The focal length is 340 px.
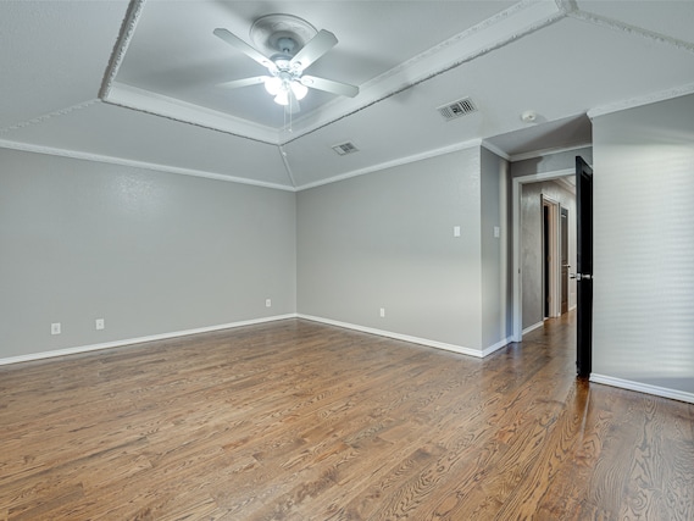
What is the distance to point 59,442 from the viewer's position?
6.81 ft

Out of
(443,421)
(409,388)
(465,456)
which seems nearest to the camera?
(465,456)

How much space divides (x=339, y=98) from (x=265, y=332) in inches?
125

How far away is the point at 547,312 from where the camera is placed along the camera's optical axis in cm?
594

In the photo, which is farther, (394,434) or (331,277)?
(331,277)

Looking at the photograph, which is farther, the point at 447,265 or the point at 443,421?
the point at 447,265

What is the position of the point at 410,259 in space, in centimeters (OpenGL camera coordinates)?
(79, 2, -430)

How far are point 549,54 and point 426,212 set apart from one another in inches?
76.5

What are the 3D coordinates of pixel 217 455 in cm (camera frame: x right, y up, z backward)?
(-72, -108, -192)

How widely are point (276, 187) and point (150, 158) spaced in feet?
6.26

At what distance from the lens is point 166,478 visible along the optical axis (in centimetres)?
172

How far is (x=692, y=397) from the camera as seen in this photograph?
2468 mm

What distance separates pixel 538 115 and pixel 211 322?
15.3ft

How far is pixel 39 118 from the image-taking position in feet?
10.8

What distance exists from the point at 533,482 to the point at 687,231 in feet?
7.21

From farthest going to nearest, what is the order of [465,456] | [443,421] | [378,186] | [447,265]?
[378,186] → [447,265] → [443,421] → [465,456]

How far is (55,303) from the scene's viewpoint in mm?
3787

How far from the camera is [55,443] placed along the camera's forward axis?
2059 millimetres

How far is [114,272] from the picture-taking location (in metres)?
4.16

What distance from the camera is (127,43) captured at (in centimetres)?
240

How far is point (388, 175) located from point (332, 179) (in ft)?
3.57

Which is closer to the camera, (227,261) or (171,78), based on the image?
(171,78)

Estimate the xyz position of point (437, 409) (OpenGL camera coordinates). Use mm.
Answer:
(642, -1057, -2441)
